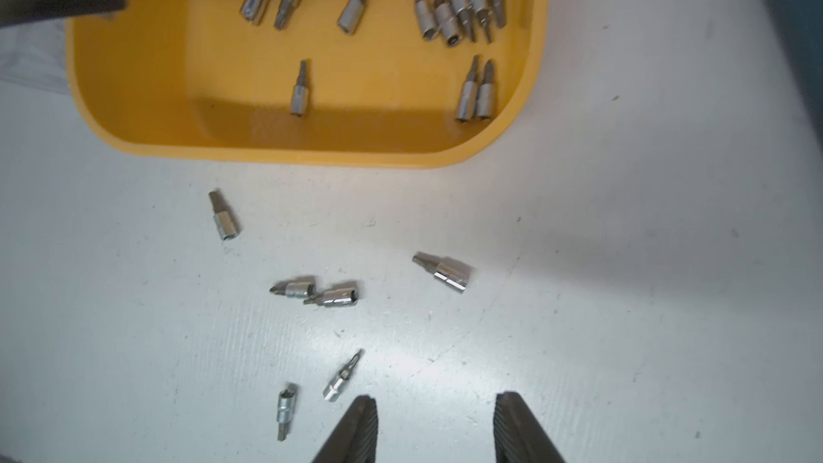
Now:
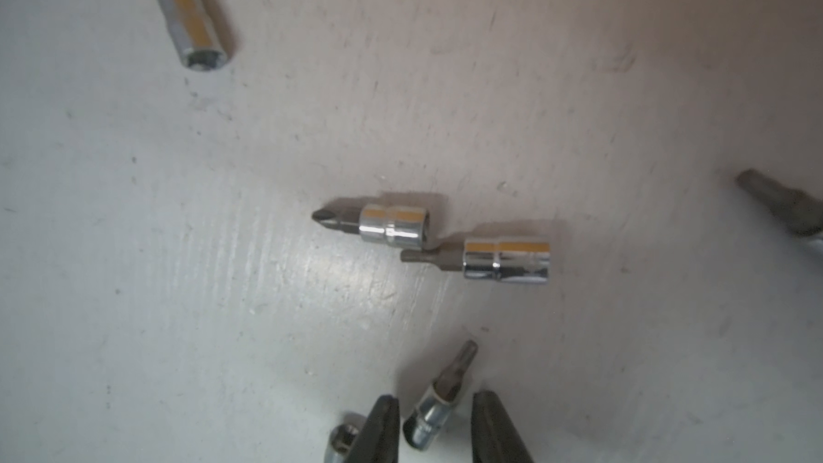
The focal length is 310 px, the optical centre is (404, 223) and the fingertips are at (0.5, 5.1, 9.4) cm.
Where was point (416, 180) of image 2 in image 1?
[309, 271]
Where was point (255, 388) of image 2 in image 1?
[247, 377]
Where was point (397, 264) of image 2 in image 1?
[303, 306]
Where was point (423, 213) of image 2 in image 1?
[310, 284]
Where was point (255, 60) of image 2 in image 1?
[248, 233]
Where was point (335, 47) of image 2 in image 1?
[276, 227]
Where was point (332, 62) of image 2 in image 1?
[275, 231]
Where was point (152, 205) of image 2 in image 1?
[205, 294]
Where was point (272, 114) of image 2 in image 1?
[253, 252]
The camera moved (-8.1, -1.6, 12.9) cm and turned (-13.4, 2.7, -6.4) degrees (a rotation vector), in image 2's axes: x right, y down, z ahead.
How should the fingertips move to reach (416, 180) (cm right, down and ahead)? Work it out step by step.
In image 1: (309, 271)
Lens distortion: small
Without the rotation = (309, 271) rotated by (13.4, -2.7, 6.4) degrees = (292, 187)
Parallax in x = 292 − 416 = -124 px
Pixels from centre = 292 − 404 = -112 px
Depth = (focal length × move right − pixels from centre × move ahead) / parallax = (310 × (-8.1) − (-112) × 12.9) / (-124) = (-2511 − (-1444.8)) / (-124) = -1066.2 / (-124) = 8.6 cm
Right of the camera = (x − centre x) × depth / focal length = (416 − 404) × 8.6 / 310 = 0.3 cm
Down from the camera = (y − centre y) × depth / focal length = (180 − 223) × 8.6 / 310 = -1.2 cm
Offset = (right, down, depth) − fingertips = (0.3, -1.2, 8.6) − (0.5, 5.1, 9.4) = (-0.2, -6.3, -0.8) cm
Between the fingers? no
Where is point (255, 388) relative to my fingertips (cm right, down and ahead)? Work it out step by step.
In image 1: (247, 377)
Lens distortion: small, but non-square pixels can throw off triangulation
Estimated depth ≈ 10.5 cm
Right of the camera ≈ -5.1 cm
Down from the camera ≈ 5.2 cm
Offset = (right, down, depth) − fingertips = (-5.1, 5.2, 10.5) − (0.5, 5.1, 9.4) = (-5.6, 0.1, 1.1) cm
Between the fingers? no
